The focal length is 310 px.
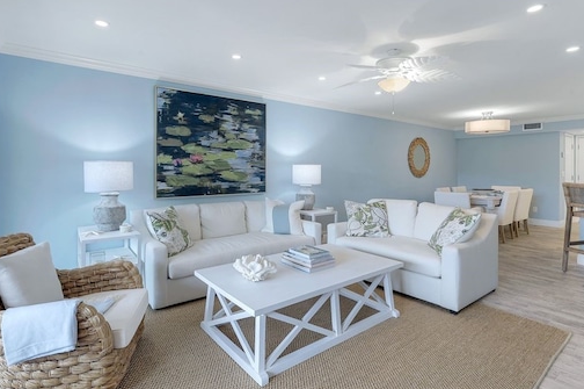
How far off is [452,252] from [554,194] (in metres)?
6.07

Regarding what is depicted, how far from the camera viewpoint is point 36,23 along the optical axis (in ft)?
7.41

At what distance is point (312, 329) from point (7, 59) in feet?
11.4

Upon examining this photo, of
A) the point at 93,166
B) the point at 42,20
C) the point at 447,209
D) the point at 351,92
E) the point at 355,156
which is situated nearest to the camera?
the point at 42,20

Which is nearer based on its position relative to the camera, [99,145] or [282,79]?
[99,145]

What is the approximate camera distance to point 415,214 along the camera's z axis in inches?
139

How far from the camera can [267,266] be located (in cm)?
219

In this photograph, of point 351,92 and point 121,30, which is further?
point 351,92

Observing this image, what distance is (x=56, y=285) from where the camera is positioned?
1750 mm

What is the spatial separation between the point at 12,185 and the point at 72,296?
158 cm

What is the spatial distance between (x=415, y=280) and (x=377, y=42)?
2.14 metres

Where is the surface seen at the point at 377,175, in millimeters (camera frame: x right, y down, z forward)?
(1679, -386, 6279)

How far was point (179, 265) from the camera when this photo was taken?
2.68 meters

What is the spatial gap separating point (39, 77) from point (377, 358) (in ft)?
12.1

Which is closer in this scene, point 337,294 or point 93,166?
point 337,294

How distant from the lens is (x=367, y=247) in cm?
326

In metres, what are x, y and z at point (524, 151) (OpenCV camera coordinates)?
(5.28, -1.00, 7.35)

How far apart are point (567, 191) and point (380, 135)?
3.09m

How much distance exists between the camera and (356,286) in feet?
10.7

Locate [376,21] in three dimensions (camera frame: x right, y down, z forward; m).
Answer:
(0.63, -1.31, 2.32)

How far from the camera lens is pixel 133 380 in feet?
5.89

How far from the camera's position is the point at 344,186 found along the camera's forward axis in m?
5.65

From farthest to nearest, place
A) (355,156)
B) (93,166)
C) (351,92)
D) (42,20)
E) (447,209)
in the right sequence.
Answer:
(355,156) > (351,92) > (447,209) > (93,166) > (42,20)
